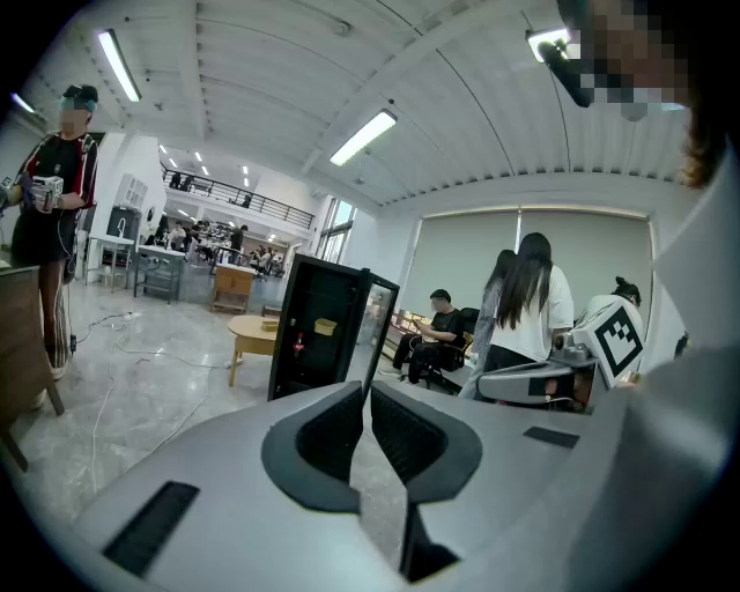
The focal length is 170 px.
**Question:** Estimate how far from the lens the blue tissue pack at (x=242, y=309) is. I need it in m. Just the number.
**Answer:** not found

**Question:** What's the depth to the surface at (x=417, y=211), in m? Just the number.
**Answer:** 2.86

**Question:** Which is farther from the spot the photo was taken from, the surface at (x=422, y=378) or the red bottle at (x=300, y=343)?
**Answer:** surface at (x=422, y=378)

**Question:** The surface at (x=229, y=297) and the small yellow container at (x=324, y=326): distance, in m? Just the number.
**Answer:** 2.51

